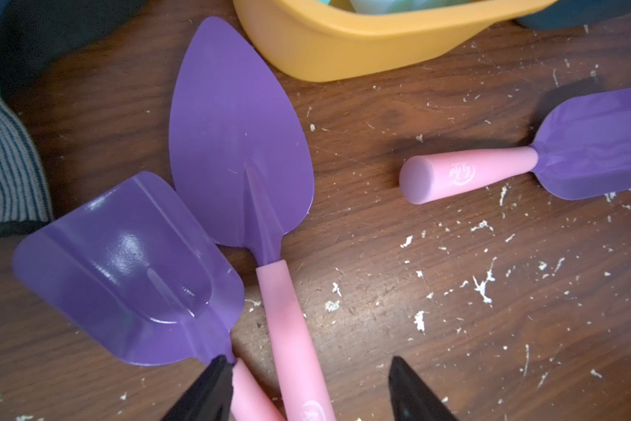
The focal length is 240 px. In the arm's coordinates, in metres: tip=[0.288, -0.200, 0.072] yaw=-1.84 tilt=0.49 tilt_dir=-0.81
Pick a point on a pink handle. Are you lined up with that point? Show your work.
Pink handle: at (476, 173)
Spot straight below the gripper: (289, 322)
Gap right in the image ≈ 0.109 m
Gap up in the image ≈ 0.075 m
Image right, in the arm's axes = (cos(yaw), sin(yaw)) = (cos(-1.84), sin(-1.84)) = (-0.266, -0.964)
Image up, in the arm's axes = (-sin(yaw), cos(yaw)) = (0.964, -0.266)
Move = gap right · image right + gap up · image up = 0.109 · (-0.266, -0.964) + 0.075 · (0.964, -0.266) = (0.043, -0.125) m
New position = tip + move = (0.288, -0.200) + (0.043, -0.125) = (0.331, -0.325) m
Length of the move = √(0.043² + (-0.125)²) = 0.132 m
Lined up (within 0.02 m)? 0.132 ≥ 0.02, so no
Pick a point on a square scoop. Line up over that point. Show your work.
Square scoop: at (128, 268)
Spot straight below the gripper: (289, 322)
Gap right in the image ≈ -0.074 m
Gap up in the image ≈ 0.029 m
Image right, in the arm's axes = (cos(yaw), sin(yaw)) = (cos(-1.84), sin(-1.84)) = (-0.266, -0.964)
Image up, in the arm's axes = (-sin(yaw), cos(yaw)) = (0.964, -0.266)
Move = gap right · image right + gap up · image up = -0.074 · (-0.266, -0.964) + 0.029 · (0.964, -0.266) = (0.048, 0.064) m
New position = tip + move = (0.288, -0.200) + (0.048, 0.064) = (0.336, -0.136) m
Length of the move = √(0.048² + 0.064²) = 0.080 m
Lined up before the move (within 0.02 m)? 0.080 ≥ 0.02, so no
